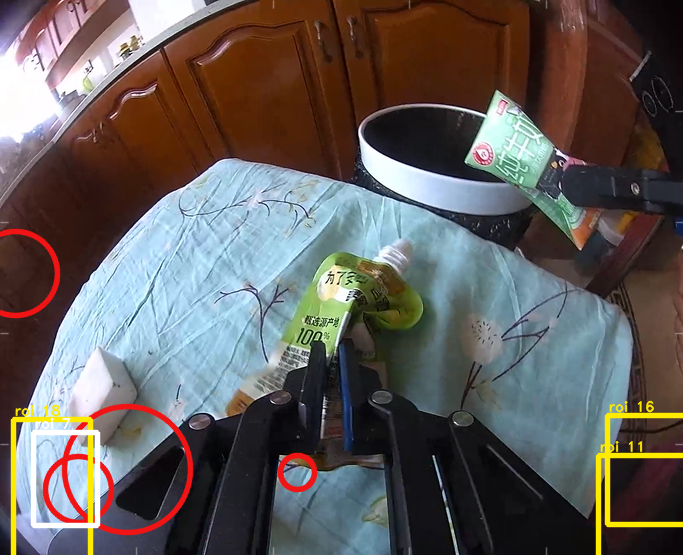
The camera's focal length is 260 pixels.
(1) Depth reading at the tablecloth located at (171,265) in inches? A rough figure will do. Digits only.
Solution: 9
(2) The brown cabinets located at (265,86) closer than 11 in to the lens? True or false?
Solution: false
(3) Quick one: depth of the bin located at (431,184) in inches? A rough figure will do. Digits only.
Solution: 7
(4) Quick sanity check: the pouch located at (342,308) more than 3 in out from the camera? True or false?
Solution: true
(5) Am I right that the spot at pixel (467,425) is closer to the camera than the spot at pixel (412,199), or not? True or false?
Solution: true
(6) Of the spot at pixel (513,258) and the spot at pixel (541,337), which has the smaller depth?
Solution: spot at pixel (541,337)
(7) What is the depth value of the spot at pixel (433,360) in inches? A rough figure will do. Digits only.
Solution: 5
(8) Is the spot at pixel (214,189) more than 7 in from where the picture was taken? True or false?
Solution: true
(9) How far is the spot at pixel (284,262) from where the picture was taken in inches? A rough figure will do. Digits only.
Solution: 8
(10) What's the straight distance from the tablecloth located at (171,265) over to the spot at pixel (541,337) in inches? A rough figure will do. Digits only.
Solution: 12
